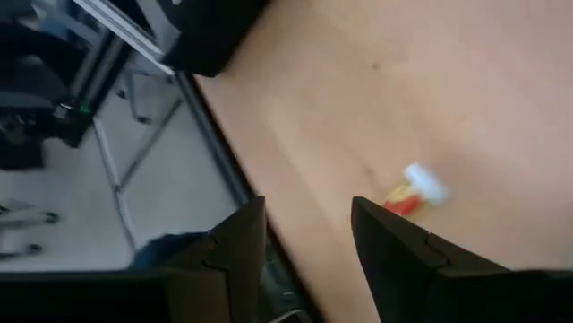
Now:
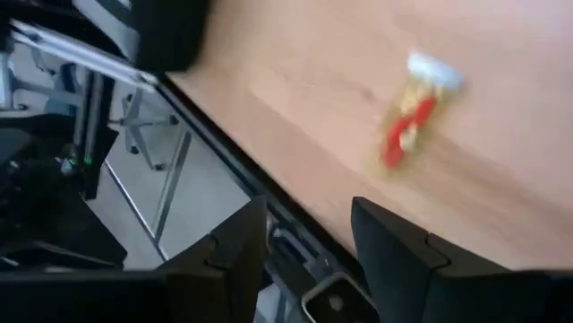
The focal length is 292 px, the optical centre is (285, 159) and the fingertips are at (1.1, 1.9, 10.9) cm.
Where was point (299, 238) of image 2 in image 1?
[269, 262]
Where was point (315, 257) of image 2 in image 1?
[278, 285]
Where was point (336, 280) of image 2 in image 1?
[289, 315]
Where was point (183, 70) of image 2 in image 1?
[210, 76]
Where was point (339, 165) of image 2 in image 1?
[323, 213]
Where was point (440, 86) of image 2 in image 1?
[425, 194]
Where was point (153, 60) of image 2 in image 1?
[184, 62]
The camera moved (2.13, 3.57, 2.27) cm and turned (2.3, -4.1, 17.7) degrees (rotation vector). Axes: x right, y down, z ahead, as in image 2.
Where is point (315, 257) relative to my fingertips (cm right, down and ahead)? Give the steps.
In image 1: (278, 285)
Lens distortion: small
With the camera's turn undone = (278, 285) rotated by (-2.3, 4.1, -17.7) degrees = (340, 293)
Parallax in y = 293 - 257 = 36 px
Pixels from centre = 293 - 159 = 134 px
Depth = (focal length · move down - pixels from centre · move ahead) / parallax = (292 · 3.57 - 134 · 2.27) / 36 = (1042.44 - 304.18) / 36 = 738.26 / 36 = 20.5 cm
Right of the camera = (x - centre x) · depth / focal length = (315 - 285) · 20.5 / 292 = 2.1 cm
Down from the camera = (y - centre y) · depth / focal length = (257 - 159) · 20.5 / 292 = 6.9 cm
Offset = (right, down, depth) - fingertips = (2.1, 6.9, 20.5) - (1.1, 1.9, 10.9) = (1.0, 5.0, 9.6) cm
Is that point where the fingertips would close? no
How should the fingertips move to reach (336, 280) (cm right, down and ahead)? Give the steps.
In image 1: (289, 315)
Lens distortion: small
With the camera's turn undone = (289, 315) rotated by (-2.3, 4.1, -17.7) degrees = (361, 320)
Parallax in y = 320 - 280 = 40 px
Pixels from centre = 320 - 159 = 161 px
Depth = (focal length · move down - pixels from centre · move ahead) / parallax = (292 · 3.57 - 161 · 2.27) / 40 = (1042.44 - 365.47) / 40 = 676.97 / 40 = 16.9 cm
Right of the camera = (x - centre x) · depth / focal length = (336 - 285) · 16.9 / 292 = 3.0 cm
Down from the camera = (y - centre y) · depth / focal length = (280 - 159) · 16.9 / 292 = 7.0 cm
Offset = (right, down, depth) - fingertips = (3.0, 7.0, 16.9) - (1.1, 1.9, 10.9) = (1.9, 5.1, 6.0) cm
Is that point where the fingertips would close? no
